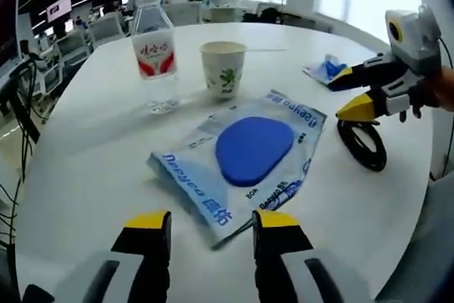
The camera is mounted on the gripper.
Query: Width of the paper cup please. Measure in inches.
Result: 2.3
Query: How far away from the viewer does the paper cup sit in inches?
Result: 9.2
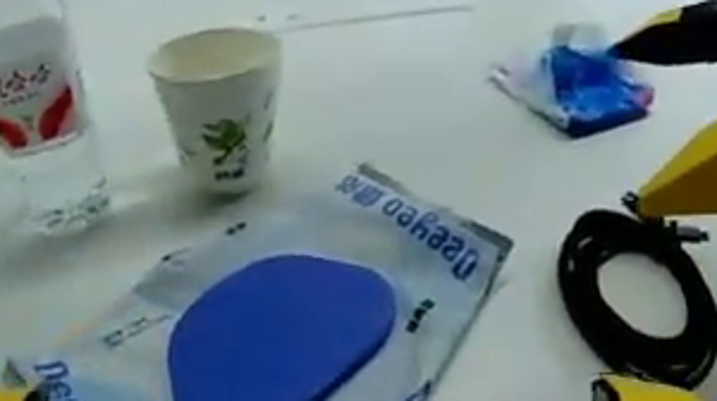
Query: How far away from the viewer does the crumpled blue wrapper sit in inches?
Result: 14.9
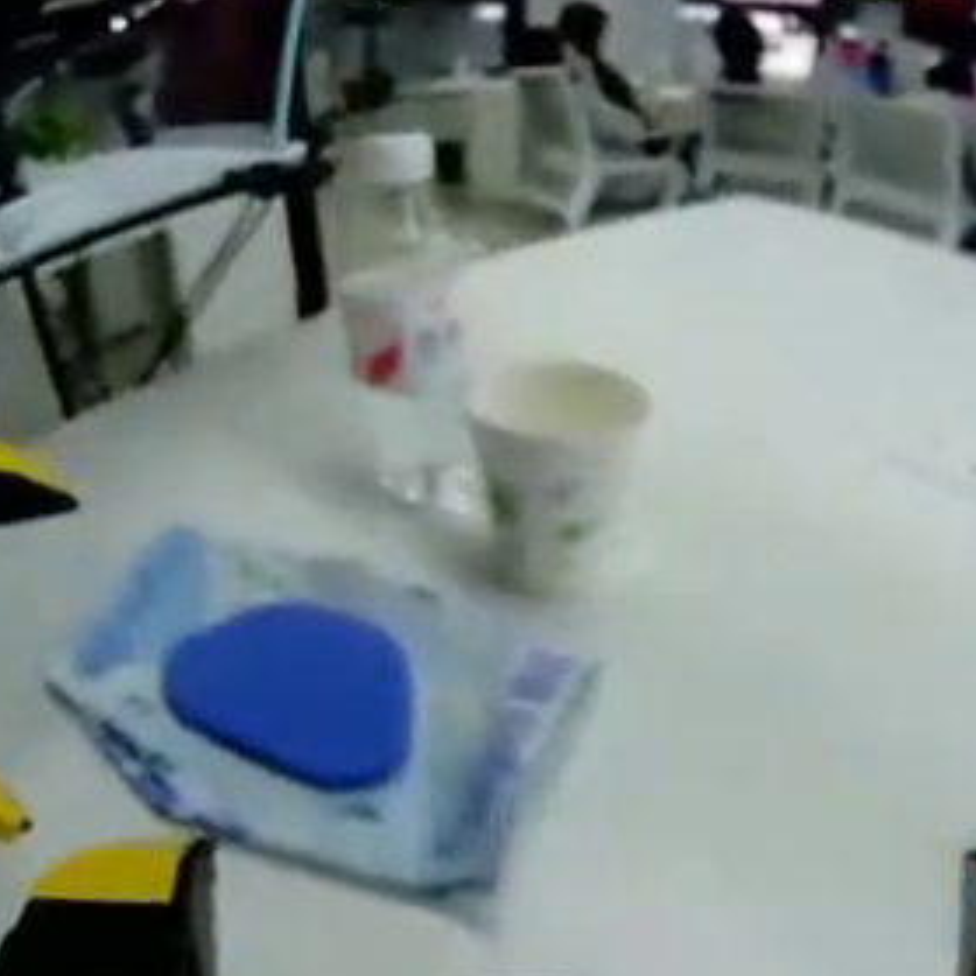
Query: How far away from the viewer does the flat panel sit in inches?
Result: 18.2
